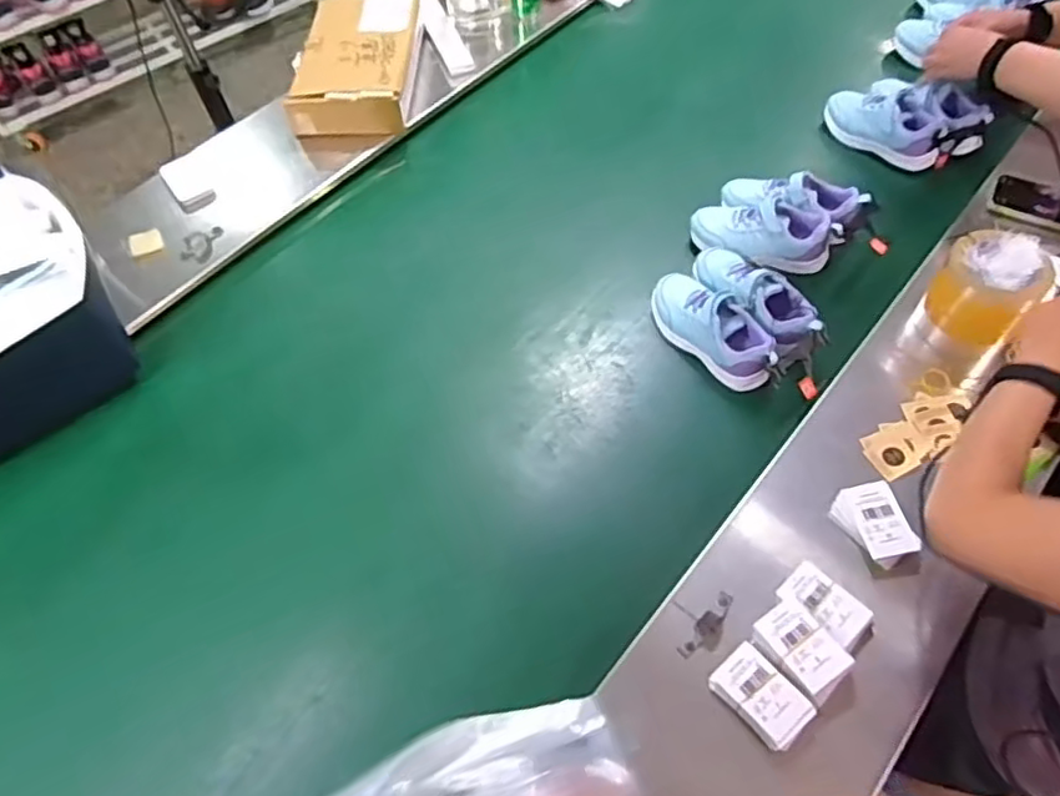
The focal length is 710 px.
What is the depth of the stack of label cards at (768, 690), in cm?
67.5
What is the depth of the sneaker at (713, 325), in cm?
93.8
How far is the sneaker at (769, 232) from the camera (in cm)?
101.0
